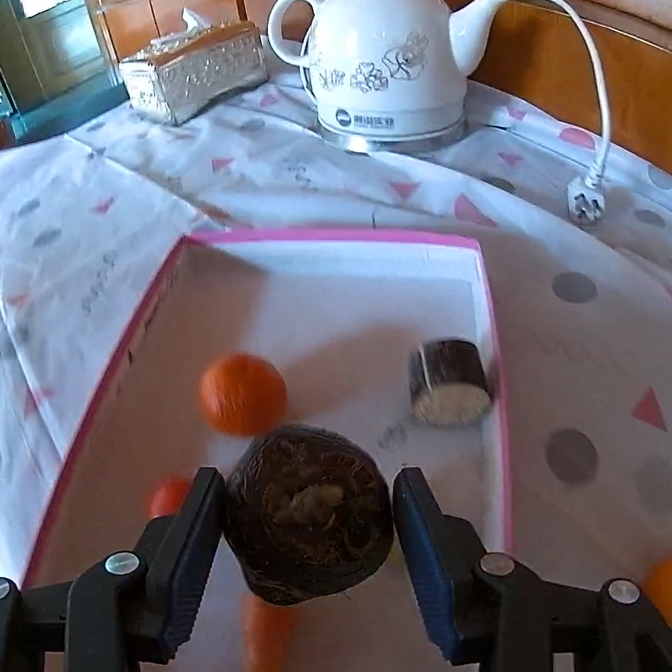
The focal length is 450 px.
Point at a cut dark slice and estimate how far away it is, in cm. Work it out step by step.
Location: (448, 381)
Edge pixels: (410, 385), (486, 379)
Size in the image = √((486 − 410)² + (385 − 379)²) = 76 px
Physical size ≈ 3.2 cm
Distance = focal length × physical size ÷ size in the image = 450 × 3.2 ÷ 76 = 18.9 cm
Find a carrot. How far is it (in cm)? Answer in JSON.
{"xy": [267, 624], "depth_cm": 14.0}
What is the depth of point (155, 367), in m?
0.238
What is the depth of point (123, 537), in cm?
18.0
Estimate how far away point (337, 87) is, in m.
0.331
